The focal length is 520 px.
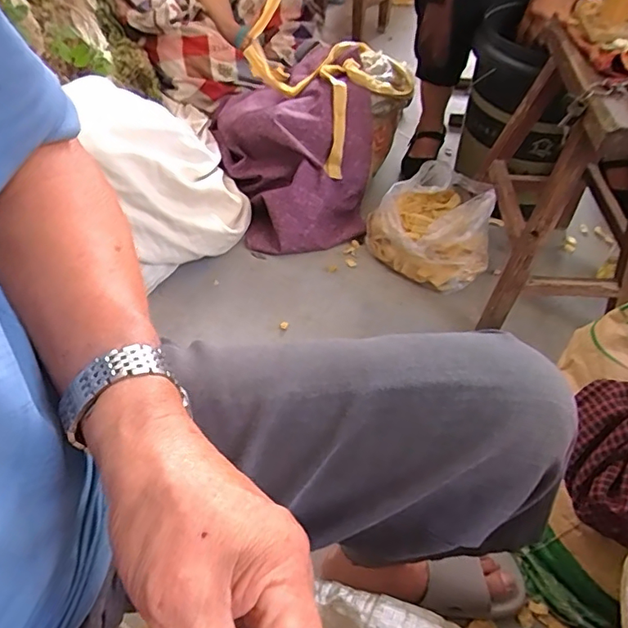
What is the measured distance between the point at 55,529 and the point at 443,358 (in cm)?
23.5

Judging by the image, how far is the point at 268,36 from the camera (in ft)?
5.495

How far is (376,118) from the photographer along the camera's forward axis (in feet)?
3.966

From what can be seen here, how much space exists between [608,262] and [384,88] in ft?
2.020

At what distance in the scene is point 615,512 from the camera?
554 mm

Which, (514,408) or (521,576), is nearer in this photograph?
(514,408)

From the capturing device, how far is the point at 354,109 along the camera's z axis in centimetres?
118.7

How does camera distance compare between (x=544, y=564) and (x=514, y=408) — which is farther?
(x=544, y=564)

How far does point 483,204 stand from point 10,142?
929 millimetres

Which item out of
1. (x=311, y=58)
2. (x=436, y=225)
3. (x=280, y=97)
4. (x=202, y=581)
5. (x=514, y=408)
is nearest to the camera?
(x=202, y=581)

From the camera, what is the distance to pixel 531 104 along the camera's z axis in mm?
921

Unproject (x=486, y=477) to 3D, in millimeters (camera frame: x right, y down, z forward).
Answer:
(106, 101, 320)

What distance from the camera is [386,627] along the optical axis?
1.156 feet

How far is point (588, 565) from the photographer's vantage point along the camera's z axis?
637mm

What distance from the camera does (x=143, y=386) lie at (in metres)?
0.233

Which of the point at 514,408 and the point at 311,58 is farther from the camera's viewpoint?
the point at 311,58

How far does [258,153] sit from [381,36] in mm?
1184

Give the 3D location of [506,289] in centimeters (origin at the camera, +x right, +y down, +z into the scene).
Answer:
(33.7, -4.4, 90.9)

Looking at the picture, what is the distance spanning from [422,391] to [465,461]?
0.048 metres

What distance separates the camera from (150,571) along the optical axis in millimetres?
187

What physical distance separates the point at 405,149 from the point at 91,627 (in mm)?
1350

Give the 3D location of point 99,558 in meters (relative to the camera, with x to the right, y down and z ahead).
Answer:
(-0.116, 0.132, 0.281)

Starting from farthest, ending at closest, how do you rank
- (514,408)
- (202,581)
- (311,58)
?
1. (311,58)
2. (514,408)
3. (202,581)
